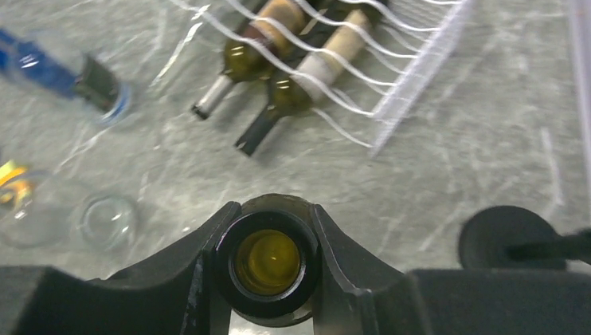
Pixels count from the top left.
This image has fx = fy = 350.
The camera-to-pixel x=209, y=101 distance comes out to 48.8 centimetres.
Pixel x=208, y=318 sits 8.3 centimetres from the camera.
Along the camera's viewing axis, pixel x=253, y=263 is 10.4 centimetres out.
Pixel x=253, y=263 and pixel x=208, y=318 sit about 2.4 centimetres from each other.
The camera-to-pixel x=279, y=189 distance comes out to 49.2 centimetres.
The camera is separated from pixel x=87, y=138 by 56.9 centimetres.
